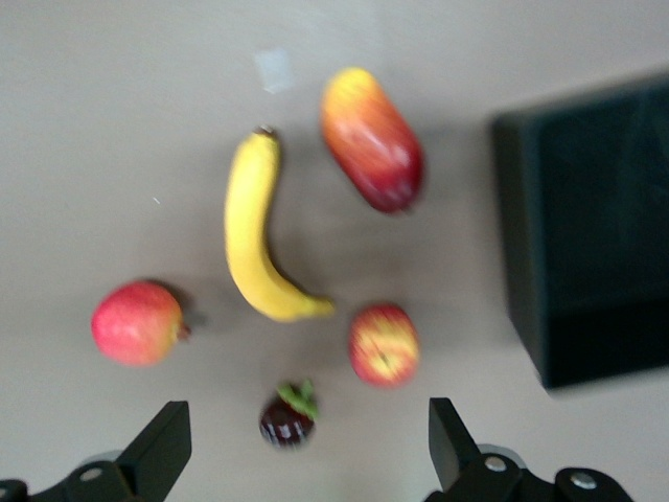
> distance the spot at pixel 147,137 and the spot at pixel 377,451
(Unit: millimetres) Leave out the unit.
445
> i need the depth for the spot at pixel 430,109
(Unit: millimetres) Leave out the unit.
348
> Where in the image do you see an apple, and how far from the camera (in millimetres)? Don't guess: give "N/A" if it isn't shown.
384,345, 373 mm
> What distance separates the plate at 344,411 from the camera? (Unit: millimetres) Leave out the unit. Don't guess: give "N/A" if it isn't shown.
N/A
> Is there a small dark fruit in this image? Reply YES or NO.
YES
